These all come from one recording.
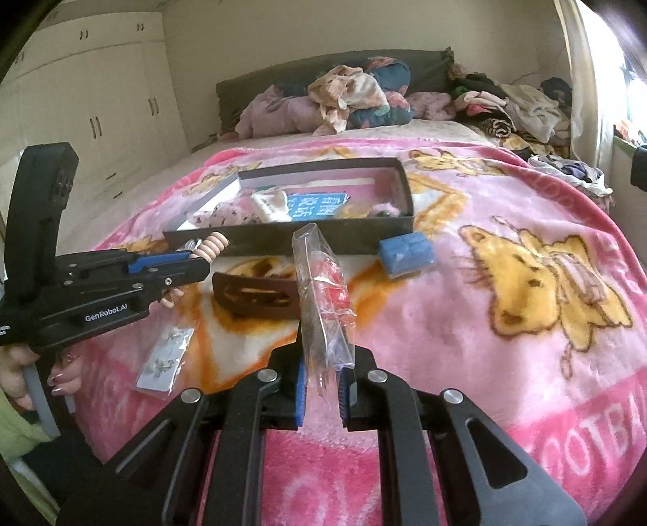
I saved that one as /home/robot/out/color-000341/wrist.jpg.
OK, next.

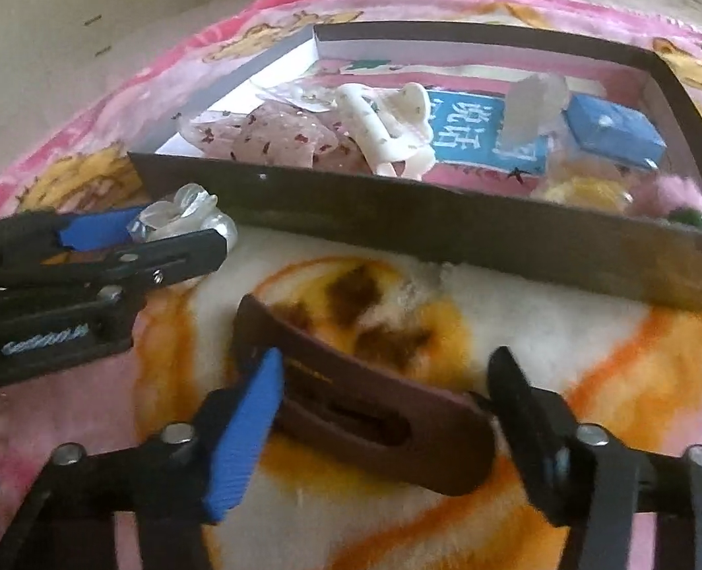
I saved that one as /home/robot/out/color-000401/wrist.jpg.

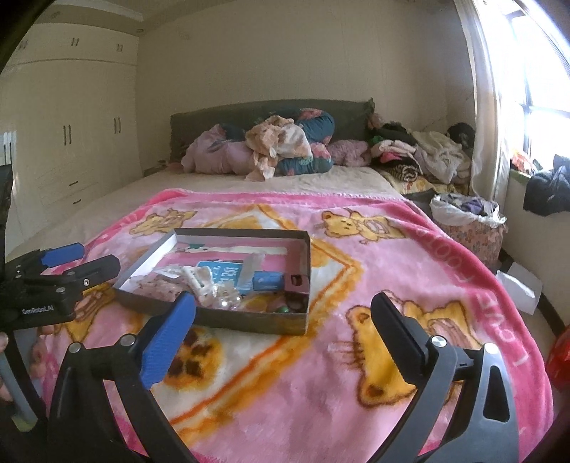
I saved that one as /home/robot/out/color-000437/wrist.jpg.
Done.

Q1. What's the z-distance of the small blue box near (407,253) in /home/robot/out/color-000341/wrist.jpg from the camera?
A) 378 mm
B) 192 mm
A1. B)

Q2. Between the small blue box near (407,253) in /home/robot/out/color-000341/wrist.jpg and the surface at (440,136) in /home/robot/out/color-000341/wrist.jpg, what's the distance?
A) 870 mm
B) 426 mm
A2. A)

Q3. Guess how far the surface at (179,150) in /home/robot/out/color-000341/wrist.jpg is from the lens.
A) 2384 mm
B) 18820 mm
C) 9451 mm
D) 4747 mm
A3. A)

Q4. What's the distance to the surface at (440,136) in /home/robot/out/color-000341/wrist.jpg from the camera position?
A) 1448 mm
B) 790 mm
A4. B)

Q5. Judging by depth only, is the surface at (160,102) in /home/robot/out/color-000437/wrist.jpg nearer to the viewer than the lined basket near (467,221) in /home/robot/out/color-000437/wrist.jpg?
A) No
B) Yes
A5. A)

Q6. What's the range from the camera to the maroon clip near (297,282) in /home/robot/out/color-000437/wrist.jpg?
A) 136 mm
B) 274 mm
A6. B)

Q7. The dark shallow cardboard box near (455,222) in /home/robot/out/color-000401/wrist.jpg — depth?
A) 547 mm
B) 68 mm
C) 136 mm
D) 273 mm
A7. C)

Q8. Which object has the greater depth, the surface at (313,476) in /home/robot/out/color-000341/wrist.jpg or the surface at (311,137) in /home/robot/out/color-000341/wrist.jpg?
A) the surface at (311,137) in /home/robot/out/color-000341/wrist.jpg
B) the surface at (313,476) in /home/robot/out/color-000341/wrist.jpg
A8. A)

